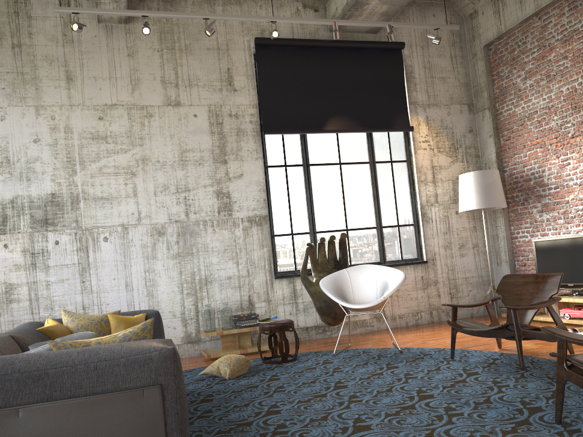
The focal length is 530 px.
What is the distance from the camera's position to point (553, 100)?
758cm

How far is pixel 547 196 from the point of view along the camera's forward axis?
7779 millimetres

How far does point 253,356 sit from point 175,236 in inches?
77.5

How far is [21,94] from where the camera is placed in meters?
6.96

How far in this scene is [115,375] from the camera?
226 centimetres

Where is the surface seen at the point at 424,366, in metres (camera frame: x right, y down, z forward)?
(1.31, 1.45, 5.20)

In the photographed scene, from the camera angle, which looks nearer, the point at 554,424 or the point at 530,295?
the point at 554,424

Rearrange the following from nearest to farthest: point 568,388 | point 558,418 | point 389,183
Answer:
point 558,418, point 568,388, point 389,183

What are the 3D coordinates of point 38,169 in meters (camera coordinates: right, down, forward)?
(-3.30, -0.64, 6.91)

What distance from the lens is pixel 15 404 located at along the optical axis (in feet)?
6.99

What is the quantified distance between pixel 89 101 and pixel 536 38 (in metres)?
6.38

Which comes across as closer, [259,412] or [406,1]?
[259,412]

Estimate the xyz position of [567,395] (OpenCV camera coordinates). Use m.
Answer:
(1.97, 1.27, 3.80)

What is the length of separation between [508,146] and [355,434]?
6.43m

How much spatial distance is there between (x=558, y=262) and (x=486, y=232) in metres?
1.72

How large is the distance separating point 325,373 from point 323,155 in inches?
152

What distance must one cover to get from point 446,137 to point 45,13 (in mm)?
6226

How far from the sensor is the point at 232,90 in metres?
7.81

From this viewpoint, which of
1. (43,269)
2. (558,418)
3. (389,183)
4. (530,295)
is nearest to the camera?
(558,418)

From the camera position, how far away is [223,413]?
417 centimetres

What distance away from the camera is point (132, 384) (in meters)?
2.26

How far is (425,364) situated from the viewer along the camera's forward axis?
5270 millimetres

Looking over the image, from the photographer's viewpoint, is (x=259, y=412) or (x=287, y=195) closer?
(x=259, y=412)
